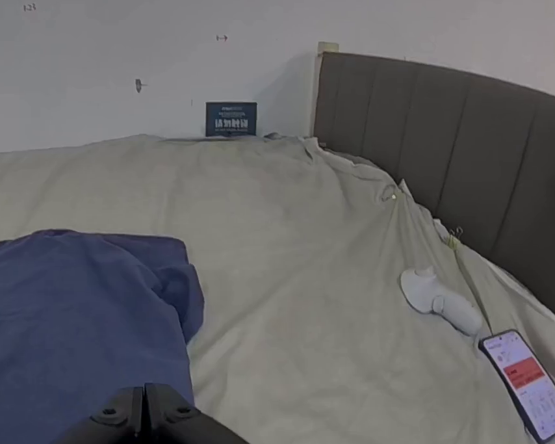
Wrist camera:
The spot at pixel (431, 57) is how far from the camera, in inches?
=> 55.1 in
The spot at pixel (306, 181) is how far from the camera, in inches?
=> 32.4 in
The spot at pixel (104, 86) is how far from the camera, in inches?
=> 40.3 in
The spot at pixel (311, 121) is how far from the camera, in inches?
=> 51.6 in
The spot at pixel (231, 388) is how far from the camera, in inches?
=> 13.2 in
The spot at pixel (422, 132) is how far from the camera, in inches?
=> 29.1 in
